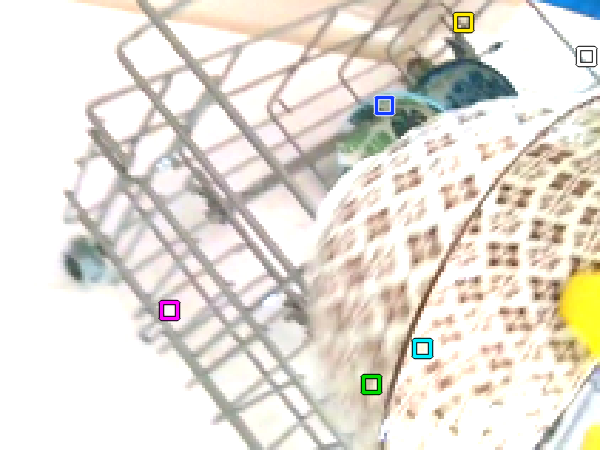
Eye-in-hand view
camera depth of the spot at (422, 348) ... 20.0cm
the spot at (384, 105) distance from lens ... 55.0cm
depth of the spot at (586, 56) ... 84.1cm
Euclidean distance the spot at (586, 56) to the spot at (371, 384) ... 83.2cm
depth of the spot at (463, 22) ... 71.5cm
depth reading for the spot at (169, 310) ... 46.5cm
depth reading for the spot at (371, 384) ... 13.6cm
